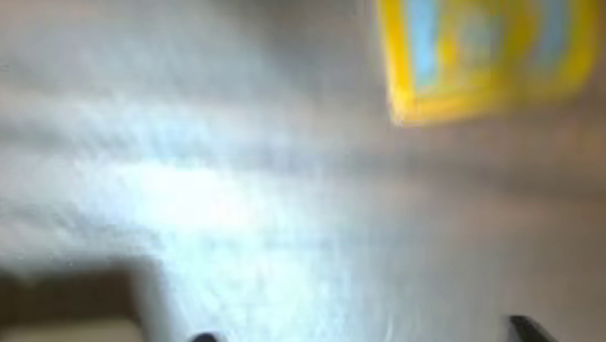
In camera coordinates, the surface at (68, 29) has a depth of 5 in.
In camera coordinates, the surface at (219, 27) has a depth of 5 in.
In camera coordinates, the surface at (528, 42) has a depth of 4 in.
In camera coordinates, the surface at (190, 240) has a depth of 6 in.
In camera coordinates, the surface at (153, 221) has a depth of 6 in.
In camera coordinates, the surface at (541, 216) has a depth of 6 in.
